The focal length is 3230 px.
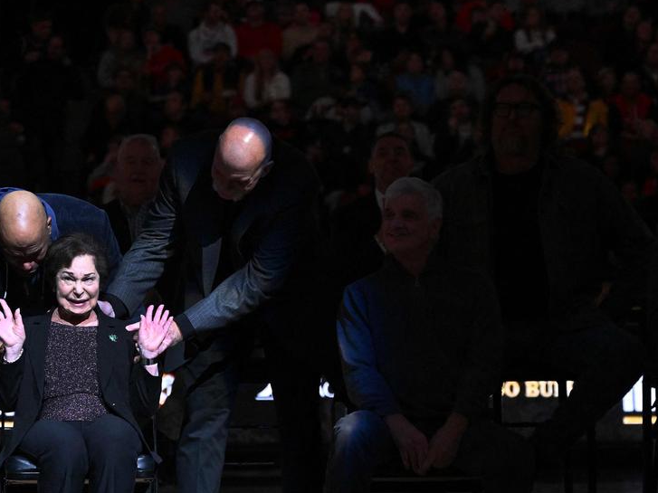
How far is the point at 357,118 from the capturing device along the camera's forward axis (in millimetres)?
25415

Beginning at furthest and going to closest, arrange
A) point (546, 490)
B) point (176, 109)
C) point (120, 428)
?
point (176, 109)
point (546, 490)
point (120, 428)

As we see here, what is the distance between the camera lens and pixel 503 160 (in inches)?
513

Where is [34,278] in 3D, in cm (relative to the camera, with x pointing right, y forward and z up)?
(-111, 1223, -12)

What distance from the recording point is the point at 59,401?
11.7 m

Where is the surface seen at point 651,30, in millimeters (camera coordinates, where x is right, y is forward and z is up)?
(2875, 28980, 1930)

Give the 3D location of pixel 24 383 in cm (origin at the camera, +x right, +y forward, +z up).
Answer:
(-109, 1157, -49)

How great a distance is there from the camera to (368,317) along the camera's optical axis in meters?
11.7

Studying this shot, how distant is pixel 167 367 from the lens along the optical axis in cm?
1202

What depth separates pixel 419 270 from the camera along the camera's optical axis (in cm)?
1188

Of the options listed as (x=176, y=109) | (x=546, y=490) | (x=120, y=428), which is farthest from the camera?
(x=176, y=109)

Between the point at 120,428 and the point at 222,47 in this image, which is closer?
the point at 120,428

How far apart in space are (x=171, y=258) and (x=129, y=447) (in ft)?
4.76

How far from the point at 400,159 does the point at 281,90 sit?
11.1m

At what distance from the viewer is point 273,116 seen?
25.1 m

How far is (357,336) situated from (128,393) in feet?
2.81

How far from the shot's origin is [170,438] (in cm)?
1266

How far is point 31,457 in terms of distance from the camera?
11.4 m

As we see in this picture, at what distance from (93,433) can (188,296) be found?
1318 mm

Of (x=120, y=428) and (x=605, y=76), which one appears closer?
(x=120, y=428)

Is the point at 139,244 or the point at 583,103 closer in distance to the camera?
the point at 139,244

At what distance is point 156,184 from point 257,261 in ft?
10.8

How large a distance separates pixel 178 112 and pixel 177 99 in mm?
138
